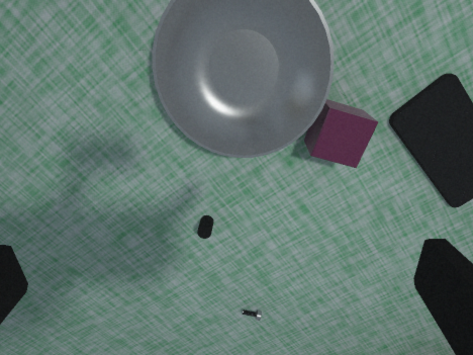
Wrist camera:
left or right from the gripper to the cap: left
fingertip plane to the block: 0.24 metres
TCP correction for the bolt: right by 0.01 metres, then down by 0.34 metres
Camera frame vertical offset sign from the gripper axis for the bowl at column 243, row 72: up
the phone fingertip range: 0.37 metres
